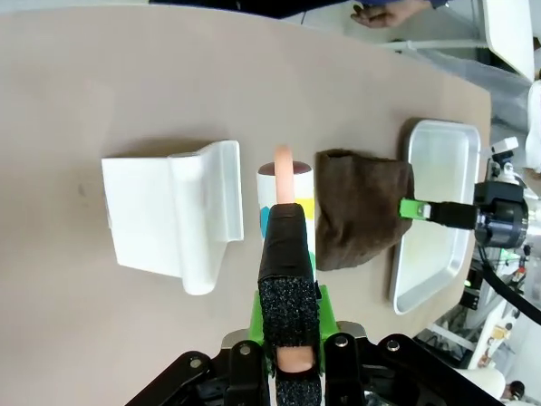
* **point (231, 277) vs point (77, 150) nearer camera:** Point (77, 150)
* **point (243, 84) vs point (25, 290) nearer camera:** Point (25, 290)
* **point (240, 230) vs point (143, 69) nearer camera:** Point (143, 69)
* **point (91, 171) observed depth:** 0.27 meters
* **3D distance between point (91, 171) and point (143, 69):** 0.10 meters
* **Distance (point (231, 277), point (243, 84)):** 0.22 meters
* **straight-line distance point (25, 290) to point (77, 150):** 0.14 meters
